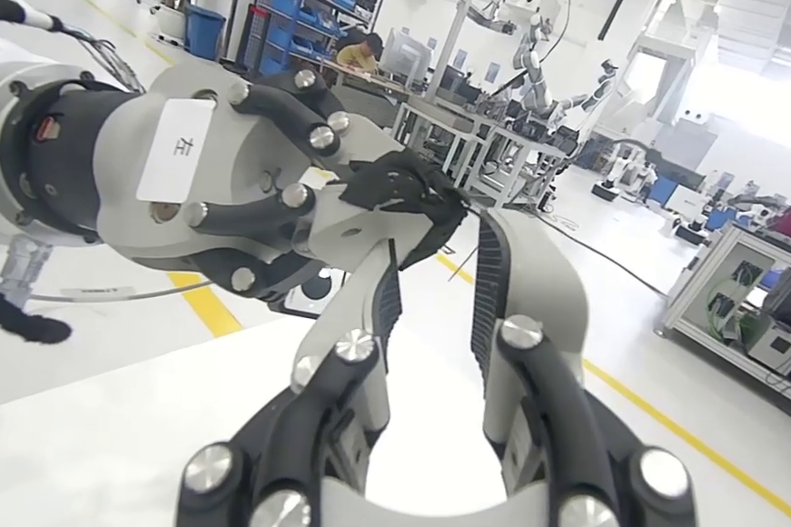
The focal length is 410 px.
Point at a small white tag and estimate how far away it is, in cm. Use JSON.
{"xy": [179, 139], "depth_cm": 13.8}
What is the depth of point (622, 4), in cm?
585.5
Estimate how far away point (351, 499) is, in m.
0.061
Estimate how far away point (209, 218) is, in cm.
12.4
